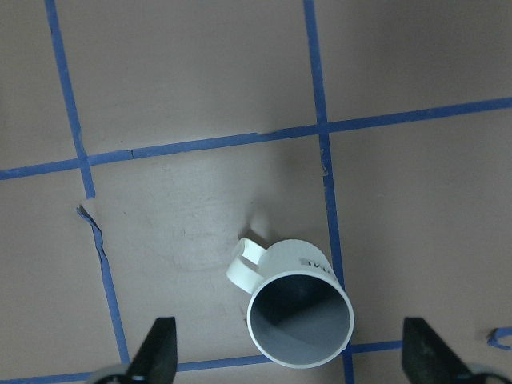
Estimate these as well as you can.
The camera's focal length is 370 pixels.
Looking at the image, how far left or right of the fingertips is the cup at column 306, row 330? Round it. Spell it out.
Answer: three centimetres to the right
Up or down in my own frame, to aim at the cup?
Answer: down
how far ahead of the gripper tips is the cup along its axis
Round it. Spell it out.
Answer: eighteen centimetres
